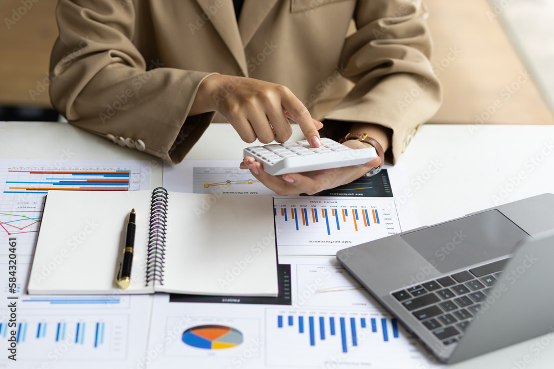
If you measured the white calculator with a tape, what would you get along its longest side? Roughly is fine. Reply in plain English.
=> From one end to the other, the white calculator is roughly 0.15 metres.
From end to end, how long is the spiral notebook? Roughly is fine. Reply in plain English.
=> At its longest, the spiral notebook measures roughly 0.28 metres.
what is distance of the spiral notebook to the camera
Roughly is fine. Reply in plain English.
=> Relative to the camera, the spiral notebook sits at a depth of 0.77 metres.
How far into the scene is the white calculator, counting from the camera? Roughly is fine. Reply in plain English.
=> From where the picture was taken, the white calculator is about 0.76 metres away.
